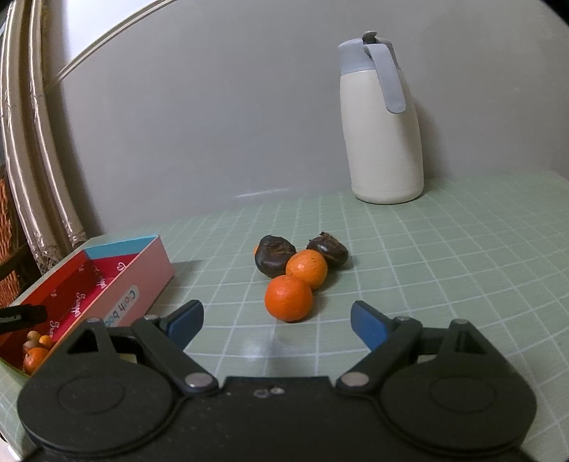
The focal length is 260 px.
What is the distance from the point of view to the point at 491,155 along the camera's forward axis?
0.407 m

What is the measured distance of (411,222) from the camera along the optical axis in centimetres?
31.7

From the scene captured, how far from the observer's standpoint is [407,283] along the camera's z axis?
0.217m

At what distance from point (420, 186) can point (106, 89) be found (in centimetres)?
75.0

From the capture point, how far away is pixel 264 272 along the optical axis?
0.277 m

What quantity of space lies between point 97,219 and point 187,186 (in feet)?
1.181

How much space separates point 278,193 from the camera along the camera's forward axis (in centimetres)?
54.1

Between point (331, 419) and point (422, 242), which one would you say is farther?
point (422, 242)

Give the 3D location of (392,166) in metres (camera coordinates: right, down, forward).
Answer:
(0.170, -0.111, 0.353)

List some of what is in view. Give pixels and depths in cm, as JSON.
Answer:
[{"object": "box", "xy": [142, 270], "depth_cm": 26.4}, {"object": "green table", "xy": [445, 270], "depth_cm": 21.7}, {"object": "jug", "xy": [382, 141], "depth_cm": 34.0}, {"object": "orange", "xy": [288, 297], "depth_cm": 19.9}]

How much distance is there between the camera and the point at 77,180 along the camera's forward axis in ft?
2.040

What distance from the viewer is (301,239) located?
347 mm

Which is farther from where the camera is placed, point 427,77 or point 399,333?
point 427,77

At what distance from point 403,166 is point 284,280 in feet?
0.890

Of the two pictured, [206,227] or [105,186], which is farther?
[105,186]

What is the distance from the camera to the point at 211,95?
475 mm

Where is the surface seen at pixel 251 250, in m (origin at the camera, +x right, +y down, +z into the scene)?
(-0.033, 0.012, 0.349)

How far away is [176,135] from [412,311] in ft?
1.825
